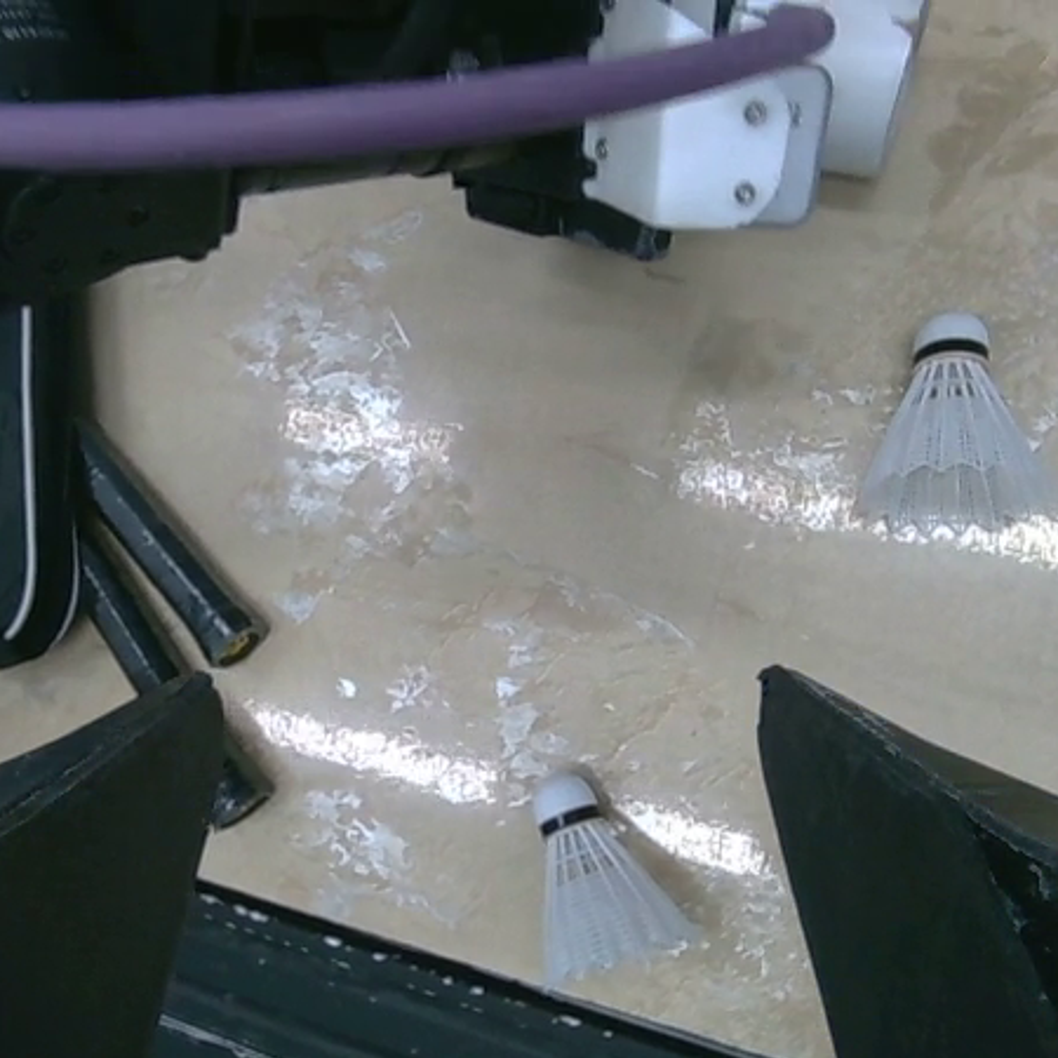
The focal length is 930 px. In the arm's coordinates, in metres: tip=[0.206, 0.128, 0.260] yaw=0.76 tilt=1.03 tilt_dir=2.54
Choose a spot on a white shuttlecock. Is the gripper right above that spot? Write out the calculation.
White shuttlecock: at (610, 915)
Spot straight below the gripper: (688, 688)
Offset right in the image ≈ -0.024 m
Offset up in the image ≈ -0.083 m
Image right, in the arm's axes = (cos(yaw), sin(yaw)) = (cos(0.76), sin(0.76)) = (0.725, 0.689)
Image up, in the arm's axes = (-sin(yaw), cos(yaw)) = (-0.689, 0.725)
Move = offset right · image right + offset up · image up = -0.024 · (0.725, 0.689) + (-0.083) · (-0.689, 0.725) = (0.040, -0.077) m
Target = tip + move = (0.206, 0.128) + (0.040, -0.077) = (0.246, 0.051) m
Distance to move = √(0.040² + (-0.077)²) = 0.087 m
Lined up (within 0.02 m)? 0.087 ≥ 0.02, so no
